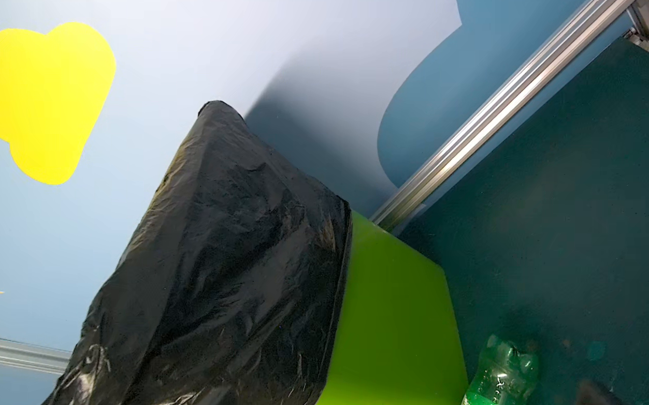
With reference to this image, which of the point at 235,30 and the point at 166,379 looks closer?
the point at 166,379

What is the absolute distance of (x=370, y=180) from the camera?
589mm

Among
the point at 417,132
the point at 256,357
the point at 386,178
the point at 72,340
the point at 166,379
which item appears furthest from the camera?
the point at 72,340

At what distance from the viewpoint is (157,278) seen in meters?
0.249

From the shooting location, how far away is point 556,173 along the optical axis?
1.354 feet

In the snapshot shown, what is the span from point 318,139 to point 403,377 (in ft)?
1.102

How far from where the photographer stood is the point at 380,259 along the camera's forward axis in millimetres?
427

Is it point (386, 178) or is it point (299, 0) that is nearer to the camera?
point (299, 0)

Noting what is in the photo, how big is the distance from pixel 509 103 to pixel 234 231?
38.6cm

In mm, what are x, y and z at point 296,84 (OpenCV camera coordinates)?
(-32, -150, 493)

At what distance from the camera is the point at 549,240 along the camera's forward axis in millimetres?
383

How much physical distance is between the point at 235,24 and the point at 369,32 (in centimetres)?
16.1

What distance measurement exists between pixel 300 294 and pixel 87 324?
138mm

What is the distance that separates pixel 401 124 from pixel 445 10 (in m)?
0.158

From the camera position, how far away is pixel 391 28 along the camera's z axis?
442 millimetres

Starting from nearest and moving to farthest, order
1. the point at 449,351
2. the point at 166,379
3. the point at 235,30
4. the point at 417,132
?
the point at 166,379 → the point at 449,351 → the point at 235,30 → the point at 417,132

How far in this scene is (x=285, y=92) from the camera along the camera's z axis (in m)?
0.500

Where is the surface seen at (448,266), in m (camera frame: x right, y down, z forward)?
(0.195, 0.092, 0.512)

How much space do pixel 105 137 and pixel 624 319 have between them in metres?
0.664

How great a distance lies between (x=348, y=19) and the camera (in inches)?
17.25

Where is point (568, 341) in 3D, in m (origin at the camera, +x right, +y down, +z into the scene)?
(0.256, 0.137, 0.322)

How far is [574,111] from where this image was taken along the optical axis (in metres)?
0.423

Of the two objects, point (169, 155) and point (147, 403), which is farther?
point (169, 155)
